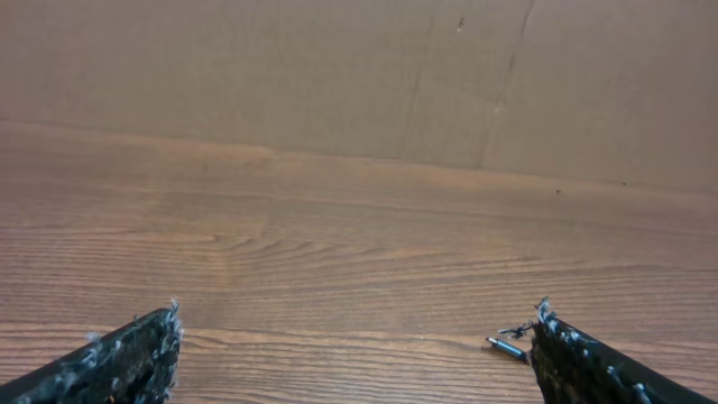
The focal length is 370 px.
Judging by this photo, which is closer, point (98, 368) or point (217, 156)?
point (98, 368)

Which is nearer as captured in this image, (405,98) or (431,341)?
(431,341)

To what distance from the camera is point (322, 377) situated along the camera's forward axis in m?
0.265

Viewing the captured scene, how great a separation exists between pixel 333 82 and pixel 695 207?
0.680m

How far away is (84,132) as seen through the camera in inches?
21.82

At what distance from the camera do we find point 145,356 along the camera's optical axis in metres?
0.081

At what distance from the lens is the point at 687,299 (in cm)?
41.2

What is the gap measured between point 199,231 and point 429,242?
259 millimetres

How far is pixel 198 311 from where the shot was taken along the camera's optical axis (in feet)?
0.982

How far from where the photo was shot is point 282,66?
550mm

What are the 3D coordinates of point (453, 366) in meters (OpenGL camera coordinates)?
(0.075, -0.131, -0.290)

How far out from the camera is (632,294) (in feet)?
1.325

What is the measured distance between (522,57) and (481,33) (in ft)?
0.264

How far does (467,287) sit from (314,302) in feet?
0.518

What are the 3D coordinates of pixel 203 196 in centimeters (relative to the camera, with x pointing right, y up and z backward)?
(-19.4, 0.7, -45.0)

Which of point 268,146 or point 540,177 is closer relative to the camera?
point 268,146

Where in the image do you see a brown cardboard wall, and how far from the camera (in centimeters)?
(359, 67), 56.1 centimeters

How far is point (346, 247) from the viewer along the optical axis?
15.87 inches
